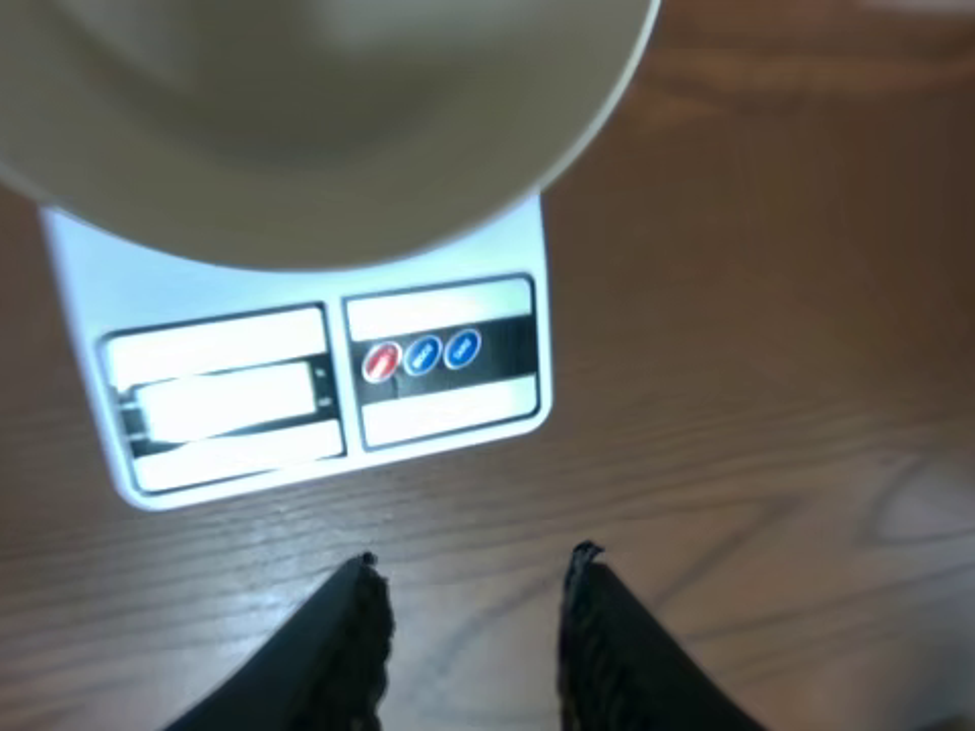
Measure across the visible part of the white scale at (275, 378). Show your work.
Real span ≈ 15.2 cm
Opposite edges: (77, 360), (548, 348)
Span in pixels = √((548 − 77)² + (360 − 348)²) = 471 px
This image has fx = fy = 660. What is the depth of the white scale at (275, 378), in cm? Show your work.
Depth = focal length × real span / span in pixels = 660 × 15.2 / 471 = 21.3 cm
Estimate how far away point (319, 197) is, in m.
0.18
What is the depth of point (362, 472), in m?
0.25
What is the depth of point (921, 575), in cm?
35.0
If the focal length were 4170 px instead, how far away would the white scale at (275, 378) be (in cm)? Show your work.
Depth = focal length × real span / span in pixels = 4170 × 15.2 / 471 = 134.6 cm
